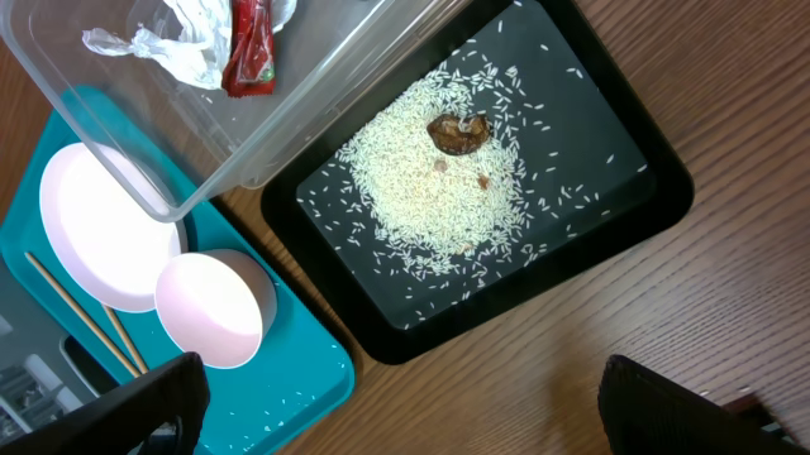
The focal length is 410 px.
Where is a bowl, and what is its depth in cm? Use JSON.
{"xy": [215, 292], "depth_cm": 41.2}
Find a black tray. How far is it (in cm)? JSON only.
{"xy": [403, 314], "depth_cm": 37.6}
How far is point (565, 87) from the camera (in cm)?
28.3
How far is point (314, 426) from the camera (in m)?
0.46
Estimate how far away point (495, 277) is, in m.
0.34
